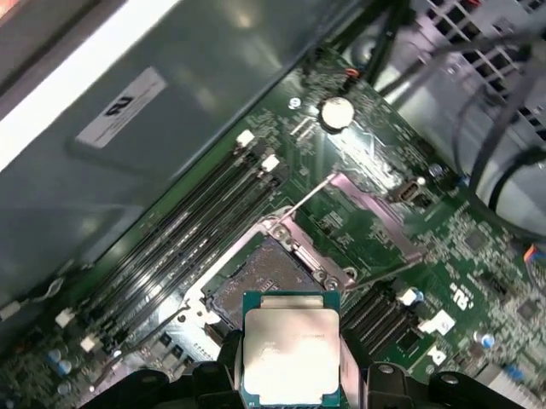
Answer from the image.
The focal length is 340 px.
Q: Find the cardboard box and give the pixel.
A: no cardboard box in view
